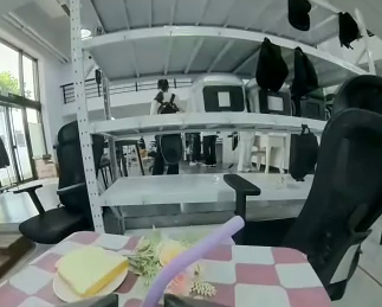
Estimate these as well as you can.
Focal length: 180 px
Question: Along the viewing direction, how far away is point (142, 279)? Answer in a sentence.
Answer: Its depth is about 26 centimeters.

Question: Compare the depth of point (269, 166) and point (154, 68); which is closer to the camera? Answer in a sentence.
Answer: Point (154, 68) is closer to the camera.

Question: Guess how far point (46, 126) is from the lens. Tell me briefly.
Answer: Maybe 494 centimeters.

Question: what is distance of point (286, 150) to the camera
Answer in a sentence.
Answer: It's about 363 centimeters away.

